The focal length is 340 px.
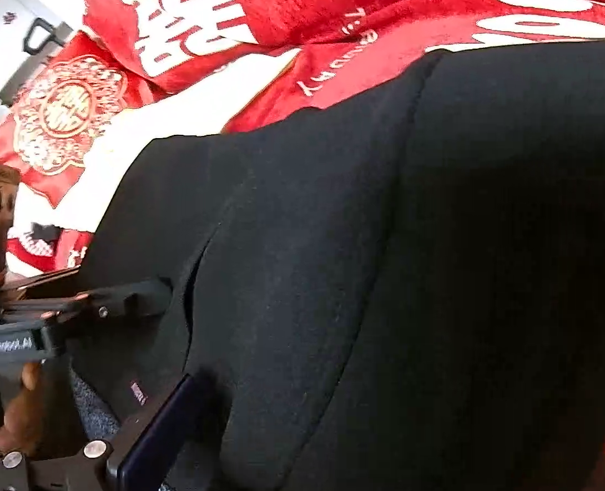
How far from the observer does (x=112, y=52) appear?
638 millimetres

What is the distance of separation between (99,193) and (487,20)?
59.5 cm

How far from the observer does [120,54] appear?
629mm

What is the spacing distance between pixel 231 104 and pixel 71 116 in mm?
458

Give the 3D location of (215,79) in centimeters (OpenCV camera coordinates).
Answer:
(-14.9, -27.4, 50.4)

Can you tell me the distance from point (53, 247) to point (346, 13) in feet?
2.477

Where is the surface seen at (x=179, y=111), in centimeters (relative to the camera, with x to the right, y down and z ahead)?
(-20.4, -21.9, 50.2)

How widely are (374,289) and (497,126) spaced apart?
1.68 inches

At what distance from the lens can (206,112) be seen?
17.47 inches

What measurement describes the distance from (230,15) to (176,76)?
20.1cm

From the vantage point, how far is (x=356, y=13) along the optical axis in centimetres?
37.4

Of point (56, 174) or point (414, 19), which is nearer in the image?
point (414, 19)

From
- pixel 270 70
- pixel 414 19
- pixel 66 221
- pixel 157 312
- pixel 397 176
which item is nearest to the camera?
pixel 397 176

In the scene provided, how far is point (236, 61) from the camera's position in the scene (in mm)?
507

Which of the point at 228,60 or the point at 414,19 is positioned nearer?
the point at 414,19

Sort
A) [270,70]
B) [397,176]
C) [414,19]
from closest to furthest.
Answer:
[397,176] < [414,19] < [270,70]

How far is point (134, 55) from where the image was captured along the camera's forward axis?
610 mm

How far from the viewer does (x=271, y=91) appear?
386mm

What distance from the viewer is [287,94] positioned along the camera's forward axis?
1.224 feet

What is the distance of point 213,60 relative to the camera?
537mm

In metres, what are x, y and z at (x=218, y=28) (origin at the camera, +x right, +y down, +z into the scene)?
(-0.149, -0.365, 0.475)

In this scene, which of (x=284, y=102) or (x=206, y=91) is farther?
(x=206, y=91)

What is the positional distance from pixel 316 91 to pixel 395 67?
10.8cm
